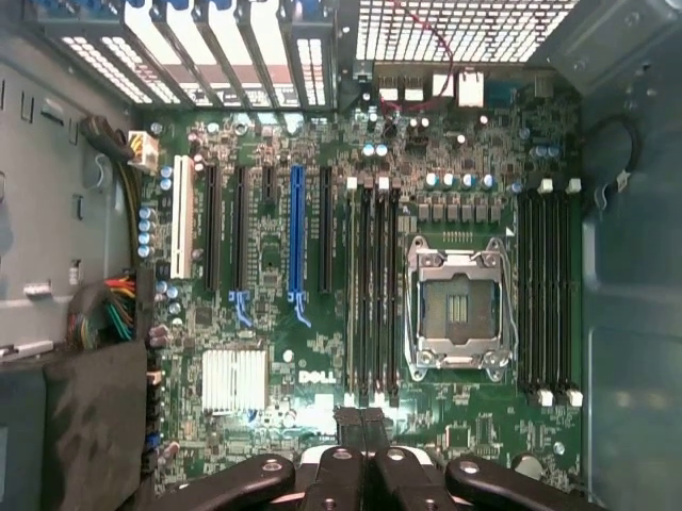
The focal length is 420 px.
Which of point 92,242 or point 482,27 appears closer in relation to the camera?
point 482,27

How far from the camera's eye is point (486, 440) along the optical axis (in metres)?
0.300

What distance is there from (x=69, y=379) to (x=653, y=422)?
311 mm

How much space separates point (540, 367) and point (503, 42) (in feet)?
0.715

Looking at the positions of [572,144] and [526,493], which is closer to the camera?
[526,493]

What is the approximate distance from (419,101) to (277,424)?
0.252 m

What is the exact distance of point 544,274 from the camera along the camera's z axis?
0.989 ft

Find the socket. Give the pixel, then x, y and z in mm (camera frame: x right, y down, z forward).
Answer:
[458, 309], at (85, 35, 301)

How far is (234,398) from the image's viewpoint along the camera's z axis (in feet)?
0.957

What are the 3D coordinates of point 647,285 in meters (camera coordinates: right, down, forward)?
(0.180, 0.015, 0.243)

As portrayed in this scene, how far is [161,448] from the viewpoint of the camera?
29.9 centimetres

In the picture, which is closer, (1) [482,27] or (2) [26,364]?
(2) [26,364]

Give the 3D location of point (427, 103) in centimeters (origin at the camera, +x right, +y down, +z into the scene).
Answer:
(6.2, -11.1, 29.6)

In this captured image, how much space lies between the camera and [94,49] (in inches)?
8.84

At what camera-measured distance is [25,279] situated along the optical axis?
0.675 feet

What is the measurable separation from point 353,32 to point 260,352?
215 mm

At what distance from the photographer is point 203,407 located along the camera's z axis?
29.0cm

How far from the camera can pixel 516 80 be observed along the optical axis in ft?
0.956
